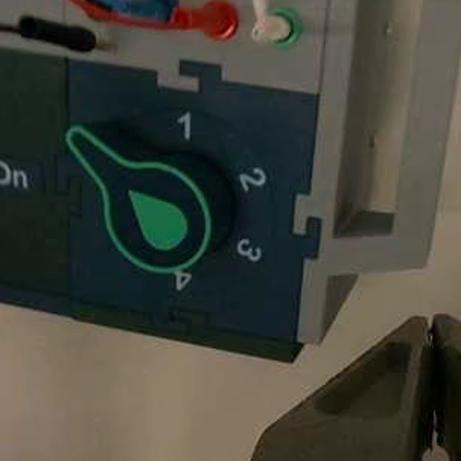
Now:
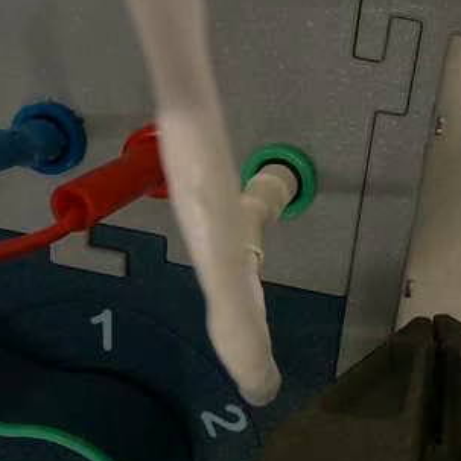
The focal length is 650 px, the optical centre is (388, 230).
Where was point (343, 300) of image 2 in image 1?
[317, 97]
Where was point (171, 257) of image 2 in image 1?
[223, 78]
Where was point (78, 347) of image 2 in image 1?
[171, 138]
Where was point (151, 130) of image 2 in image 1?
[214, 2]
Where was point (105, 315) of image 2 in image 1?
[186, 116]
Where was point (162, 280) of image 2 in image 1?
[218, 94]
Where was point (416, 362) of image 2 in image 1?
on the gripper
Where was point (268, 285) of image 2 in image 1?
[276, 90]
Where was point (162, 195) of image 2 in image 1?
[219, 38]
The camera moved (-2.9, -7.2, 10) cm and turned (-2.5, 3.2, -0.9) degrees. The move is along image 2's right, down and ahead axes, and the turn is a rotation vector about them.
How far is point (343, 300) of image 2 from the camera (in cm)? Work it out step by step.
Same point in image 1: (317, 97)
Lens distortion: small
Without the rotation = (317, 97) rotated by (2.5, -3.2, 0.9) degrees = (281, 65)
Parallax in y = 65 - 300 = -235 px
Pixels from centre = 65 - 230 = -165 px
Depth = (focal length × move down - pixels from centre × move ahead) / parallax = (650 × (-7.2) - (-165) × 10) / (-235) = (-4680 - (-1650)) / (-235) = -3030 / (-235) = 12.9 cm
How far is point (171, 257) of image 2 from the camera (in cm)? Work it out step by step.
Same point in image 1: (223, 78)
Lens distortion: small
Without the rotation = (223, 78) rotated by (2.5, -3.2, 0.9) degrees = (184, 42)
Parallax in y = 42 - 257 = -215 px
Pixels from centre = 42 - 230 = -188 px
Depth = (focal length × move down - pixels from centre × move ahead) / parallax = (650 × (-7.2) - (-188) × 10) / (-215) = (-4680 - (-1880)) / (-215) = -2800 / (-215) = 13.0 cm
